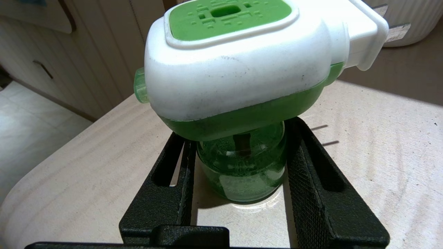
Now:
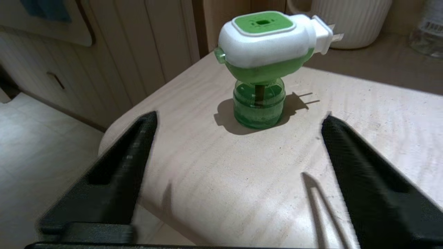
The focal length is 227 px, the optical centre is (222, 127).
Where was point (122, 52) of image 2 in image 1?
[105, 41]
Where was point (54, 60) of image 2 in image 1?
[38, 48]
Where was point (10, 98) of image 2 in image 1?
[2, 87]
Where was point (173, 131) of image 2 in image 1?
[109, 202]
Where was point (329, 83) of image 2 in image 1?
[365, 108]
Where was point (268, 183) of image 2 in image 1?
out of view
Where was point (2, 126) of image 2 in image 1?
out of view
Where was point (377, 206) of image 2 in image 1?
on the gripper
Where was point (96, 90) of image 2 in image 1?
[84, 81]
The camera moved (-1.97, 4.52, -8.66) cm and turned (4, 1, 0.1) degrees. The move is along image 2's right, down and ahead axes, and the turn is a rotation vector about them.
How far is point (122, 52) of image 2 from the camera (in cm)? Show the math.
Match in image 1: (105, 41)
Lens distortion: small
Without the rotation = (105, 41) rotated by (-4, -1, -0.1) degrees = (103, 58)
Shift in x = 103 - 122 = -19 px
Pixels from centre = 103 - 222 = -119 px
Depth = (focal length * move right - pixels from centre * move ahead) / shift = (227 * (-1.97) - (-119) * (-8.66)) / (-19) = (-447.19 - 1030.54) / (-19) = -1477.73 / (-19) = 77.8 cm
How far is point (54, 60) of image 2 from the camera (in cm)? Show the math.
Match in image 1: (38, 48)
Lens distortion: small
Without the rotation = (38, 48) rotated by (-4, -1, -0.1) degrees = (35, 65)
Shift in x = 35 - 54 = -19 px
Pixels from centre = 35 - 222 = -187 px
Depth = (focal length * move right - pixels from centre * move ahead) / shift = (227 * (-1.97) - (-187) * (-8.66)) / (-19) = (-447.19 - 1619.42) / (-19) = -2066.61 / (-19) = 108.8 cm
